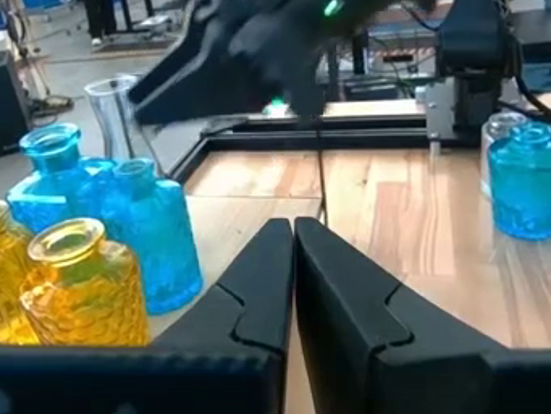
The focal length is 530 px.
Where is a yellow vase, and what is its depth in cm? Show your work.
Location: (81, 298)
Endpoints: (25, 282), (139, 282)
Span in pixels = 139 − 25 = 114 px
Actual span ≈ 7.0 cm
Depth = focal length × actual span / span in pixels = 530 × 7.0 / 114 = 32.5 cm
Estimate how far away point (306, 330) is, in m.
0.089
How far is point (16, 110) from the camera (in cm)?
341.7
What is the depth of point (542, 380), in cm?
3.5
